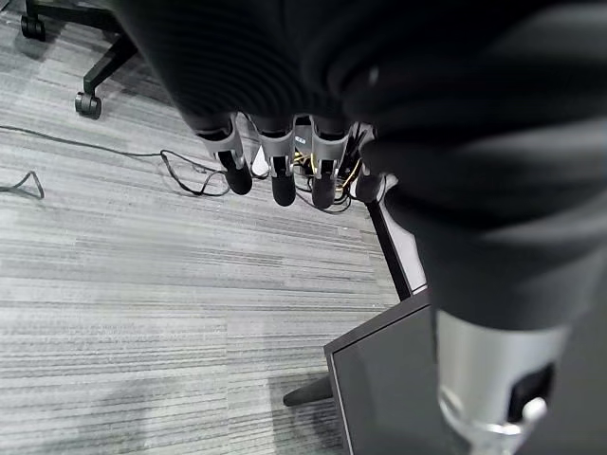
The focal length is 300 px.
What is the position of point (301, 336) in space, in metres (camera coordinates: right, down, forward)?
(-0.021, 0.218, 0.711)

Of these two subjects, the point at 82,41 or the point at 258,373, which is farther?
the point at 82,41

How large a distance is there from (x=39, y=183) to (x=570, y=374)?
0.878 meters

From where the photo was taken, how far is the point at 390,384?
0.362m

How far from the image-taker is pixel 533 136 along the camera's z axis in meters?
0.046

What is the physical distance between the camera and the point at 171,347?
22.08 inches

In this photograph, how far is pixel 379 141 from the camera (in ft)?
0.224

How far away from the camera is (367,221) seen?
1057mm

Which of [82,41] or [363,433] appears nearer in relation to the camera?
[363,433]

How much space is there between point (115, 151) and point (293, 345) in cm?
64.7

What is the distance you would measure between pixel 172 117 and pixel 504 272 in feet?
3.285

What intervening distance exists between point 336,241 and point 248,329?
0.407 m

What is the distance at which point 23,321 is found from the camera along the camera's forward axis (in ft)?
1.578

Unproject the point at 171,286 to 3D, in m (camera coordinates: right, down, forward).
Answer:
(-0.291, 0.085, 0.622)

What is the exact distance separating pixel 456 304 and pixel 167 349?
60.4 cm

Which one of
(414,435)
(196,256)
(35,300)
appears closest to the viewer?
(414,435)

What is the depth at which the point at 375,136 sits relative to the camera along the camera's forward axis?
7.1 centimetres

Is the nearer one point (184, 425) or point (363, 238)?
point (184, 425)

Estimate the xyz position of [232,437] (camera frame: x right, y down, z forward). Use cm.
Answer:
(-13.8, 34.4, 53.3)

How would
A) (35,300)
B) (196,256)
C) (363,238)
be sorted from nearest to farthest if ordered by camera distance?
(35,300) → (196,256) → (363,238)

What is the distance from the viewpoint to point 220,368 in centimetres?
58.2

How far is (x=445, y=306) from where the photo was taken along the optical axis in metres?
0.064

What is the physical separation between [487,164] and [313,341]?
715 mm
